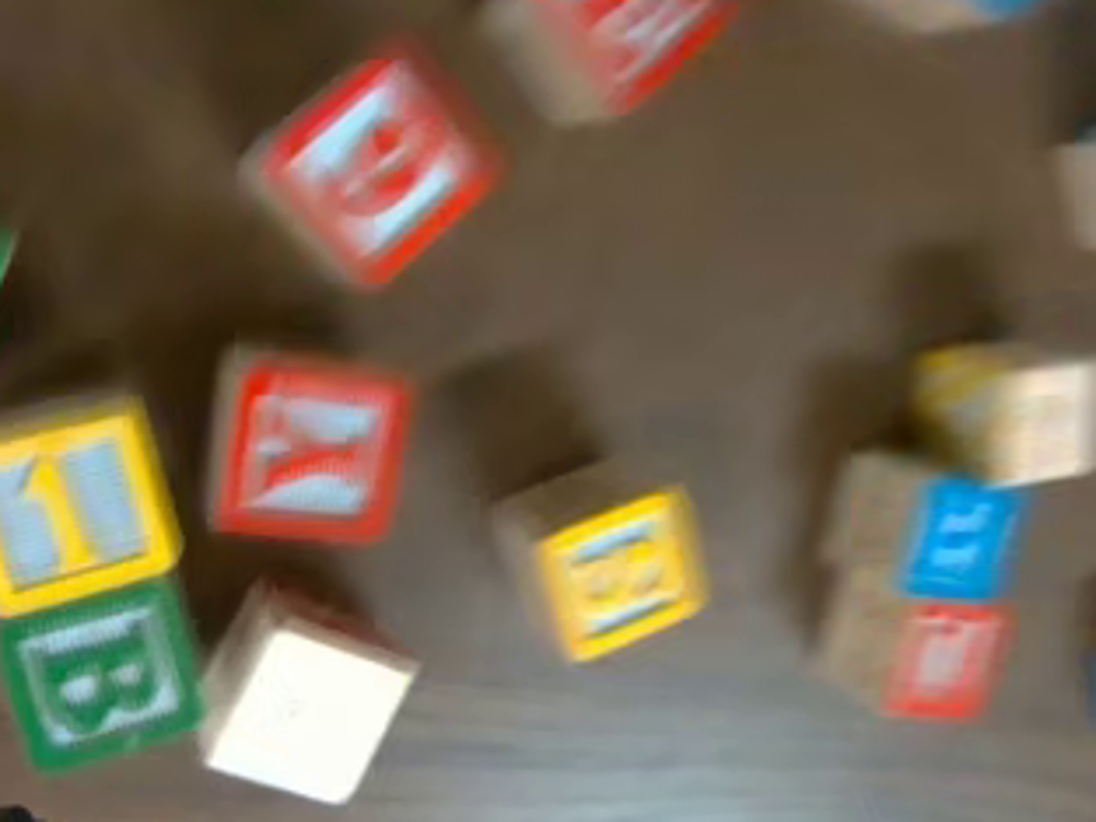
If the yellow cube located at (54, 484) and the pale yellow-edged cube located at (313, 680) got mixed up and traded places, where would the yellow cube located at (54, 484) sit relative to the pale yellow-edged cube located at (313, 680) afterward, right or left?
Right.
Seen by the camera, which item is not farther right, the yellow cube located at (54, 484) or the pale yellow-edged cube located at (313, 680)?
The yellow cube.
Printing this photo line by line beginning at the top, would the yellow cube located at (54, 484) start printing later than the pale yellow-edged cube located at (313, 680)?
No.
